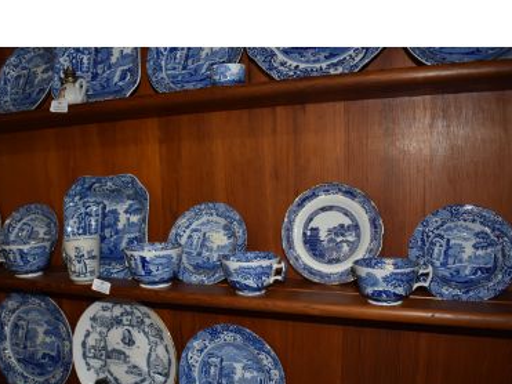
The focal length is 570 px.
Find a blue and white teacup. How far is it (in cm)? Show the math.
Position in the image: (389, 278)
Opposite edges: (358, 279), (431, 276)
Apparent size = √((431 − 358)² + (279 − 276)²) = 73 px
Real size ≈ 11.1 cm
Depth = focal length × real size / apparent size = 570 × 11.1 / 73 = 86.7 cm
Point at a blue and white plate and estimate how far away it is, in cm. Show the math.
Position in the image: (311, 60)
Opposite edges: (254, 61), (381, 49)
Apparent size = √((381 − 254)² + (61 − 49)²) = 128 px
Real size ≈ 21.7 cm
Depth = focal length × real size / apparent size = 570 × 21.7 / 128 = 96.6 cm
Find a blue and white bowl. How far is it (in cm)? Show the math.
Position in the image: (153, 263)
Opposite edges: (127, 263), (180, 261)
Apparent size = √((180 − 127)² + (263 − 261)²) = 53 px
Real size ≈ 9.3 cm
Depth = focal length × real size / apparent size = 570 × 9.3 / 53 = 100.0 cm
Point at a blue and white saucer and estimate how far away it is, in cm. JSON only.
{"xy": [232, 380], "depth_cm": 113.4}
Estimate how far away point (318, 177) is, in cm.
103.3
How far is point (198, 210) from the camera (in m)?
1.12
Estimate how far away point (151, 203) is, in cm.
118.0
